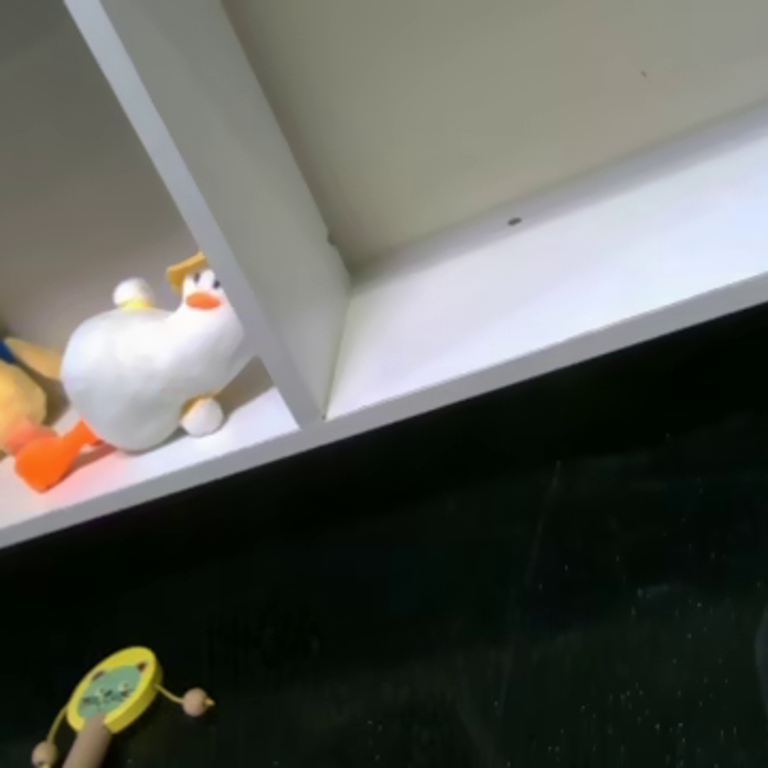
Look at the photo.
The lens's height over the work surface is 9 inches.
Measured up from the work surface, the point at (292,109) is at 8 inches.
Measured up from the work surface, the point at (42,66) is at 11 inches.
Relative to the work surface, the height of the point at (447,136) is 6 inches.
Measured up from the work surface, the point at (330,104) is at 8 inches.
